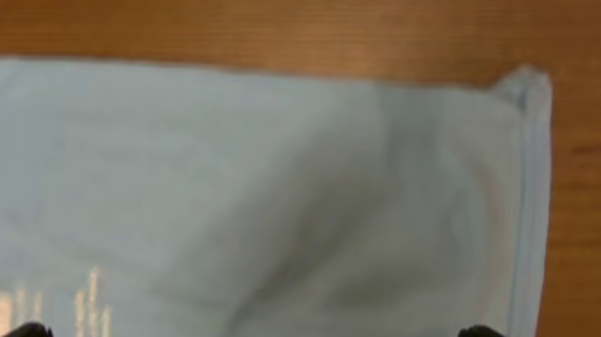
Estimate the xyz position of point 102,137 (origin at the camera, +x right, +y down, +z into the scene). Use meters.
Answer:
(-0.119, -0.019, 0.283)

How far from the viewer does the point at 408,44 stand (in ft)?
0.90

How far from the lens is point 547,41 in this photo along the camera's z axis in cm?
27.1

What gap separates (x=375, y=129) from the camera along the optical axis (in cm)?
27.6

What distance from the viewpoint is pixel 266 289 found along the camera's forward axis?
0.924ft

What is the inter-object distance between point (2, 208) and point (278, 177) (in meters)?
0.17

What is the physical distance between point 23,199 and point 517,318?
297 mm

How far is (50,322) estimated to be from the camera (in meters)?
0.29

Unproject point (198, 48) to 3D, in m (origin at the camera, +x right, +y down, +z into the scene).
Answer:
(-0.060, -0.070, 0.279)

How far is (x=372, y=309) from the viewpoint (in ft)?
0.92

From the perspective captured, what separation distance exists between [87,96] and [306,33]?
0.14m

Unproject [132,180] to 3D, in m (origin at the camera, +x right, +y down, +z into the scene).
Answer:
(-0.101, 0.007, 0.283)

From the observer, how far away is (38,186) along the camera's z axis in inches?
11.24

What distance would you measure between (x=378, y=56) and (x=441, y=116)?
0.156ft

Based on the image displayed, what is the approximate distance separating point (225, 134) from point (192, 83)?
0.04 m

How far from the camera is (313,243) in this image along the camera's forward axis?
28.0 centimetres

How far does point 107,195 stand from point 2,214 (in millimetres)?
71

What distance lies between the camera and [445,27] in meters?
0.27
